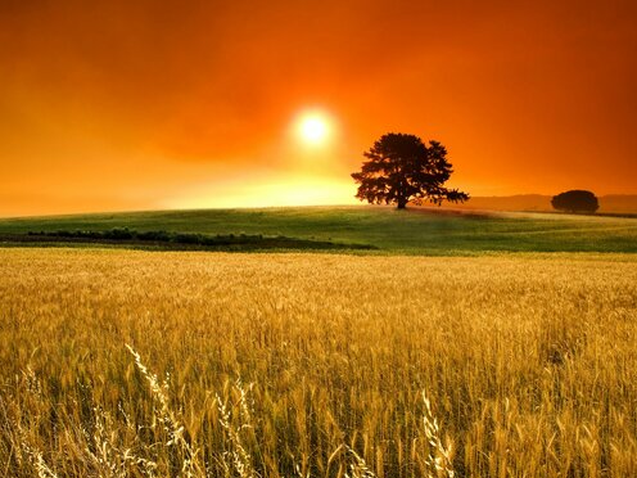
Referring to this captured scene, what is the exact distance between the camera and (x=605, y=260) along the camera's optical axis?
3478 centimetres

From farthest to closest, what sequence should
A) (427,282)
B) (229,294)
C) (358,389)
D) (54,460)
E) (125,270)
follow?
(125,270)
(427,282)
(229,294)
(358,389)
(54,460)

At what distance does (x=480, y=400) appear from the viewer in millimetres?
3616

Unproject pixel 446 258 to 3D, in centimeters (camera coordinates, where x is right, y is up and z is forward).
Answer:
(773, -121, 3075)

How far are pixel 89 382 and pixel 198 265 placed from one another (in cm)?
1716

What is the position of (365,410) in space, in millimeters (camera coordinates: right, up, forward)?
(317, -1167, 3441)

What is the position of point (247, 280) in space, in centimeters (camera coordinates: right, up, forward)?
(-198, -116, 1387)

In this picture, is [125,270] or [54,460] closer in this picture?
[54,460]

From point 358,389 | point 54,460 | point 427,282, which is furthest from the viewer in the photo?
point 427,282

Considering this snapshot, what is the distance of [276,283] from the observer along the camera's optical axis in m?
13.3

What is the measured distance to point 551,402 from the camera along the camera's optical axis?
354 cm

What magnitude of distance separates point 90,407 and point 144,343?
180 cm

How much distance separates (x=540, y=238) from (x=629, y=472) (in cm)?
5595

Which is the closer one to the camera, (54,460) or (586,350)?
(54,460)

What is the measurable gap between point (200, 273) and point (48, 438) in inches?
534

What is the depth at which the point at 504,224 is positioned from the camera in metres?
67.7

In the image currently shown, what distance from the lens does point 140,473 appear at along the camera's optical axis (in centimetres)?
273

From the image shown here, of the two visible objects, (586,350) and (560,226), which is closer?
(586,350)

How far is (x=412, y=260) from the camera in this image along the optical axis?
28261 mm

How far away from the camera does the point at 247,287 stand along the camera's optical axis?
39.5 ft

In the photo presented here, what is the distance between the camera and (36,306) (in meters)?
8.35

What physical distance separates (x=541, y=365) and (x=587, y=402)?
3.03 ft

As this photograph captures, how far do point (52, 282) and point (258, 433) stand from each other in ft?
38.1
